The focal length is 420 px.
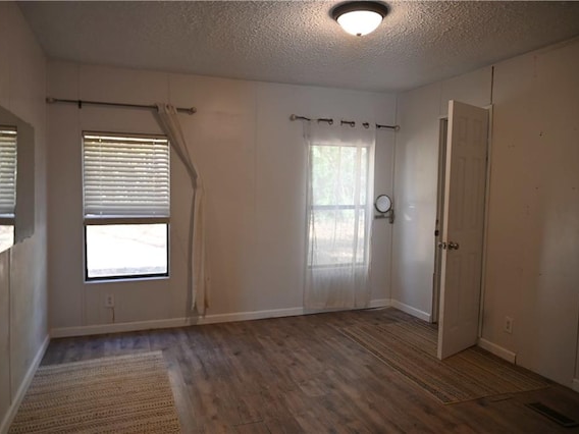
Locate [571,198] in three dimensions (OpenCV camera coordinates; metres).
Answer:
(2.02, -0.14, 3.05)

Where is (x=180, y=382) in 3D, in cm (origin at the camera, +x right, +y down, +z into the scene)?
(-78, 119, 298)

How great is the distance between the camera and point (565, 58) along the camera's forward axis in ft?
10.1

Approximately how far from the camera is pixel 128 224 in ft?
12.9

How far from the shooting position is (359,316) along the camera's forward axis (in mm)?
4636

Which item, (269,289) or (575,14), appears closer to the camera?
(575,14)

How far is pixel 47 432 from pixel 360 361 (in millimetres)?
2244

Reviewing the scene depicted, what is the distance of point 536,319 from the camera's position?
329 cm

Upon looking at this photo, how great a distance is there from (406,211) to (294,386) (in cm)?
260

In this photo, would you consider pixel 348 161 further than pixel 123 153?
Yes

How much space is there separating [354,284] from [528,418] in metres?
2.31

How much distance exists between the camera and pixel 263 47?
3275mm

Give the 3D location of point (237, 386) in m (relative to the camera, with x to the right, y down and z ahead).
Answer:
(-0.37, 1.20, 2.93)

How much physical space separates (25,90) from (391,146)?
3685 millimetres

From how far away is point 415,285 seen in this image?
4.69 metres

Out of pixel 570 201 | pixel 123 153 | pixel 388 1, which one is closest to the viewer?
pixel 388 1

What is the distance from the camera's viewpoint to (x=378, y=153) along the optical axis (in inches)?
192

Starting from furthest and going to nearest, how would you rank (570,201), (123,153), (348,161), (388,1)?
(348,161)
(123,153)
(570,201)
(388,1)

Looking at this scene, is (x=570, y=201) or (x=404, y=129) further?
(x=404, y=129)

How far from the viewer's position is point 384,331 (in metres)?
4.15

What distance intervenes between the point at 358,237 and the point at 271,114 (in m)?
1.66

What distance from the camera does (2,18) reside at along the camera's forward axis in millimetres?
2241

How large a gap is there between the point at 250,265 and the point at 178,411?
1.97 metres
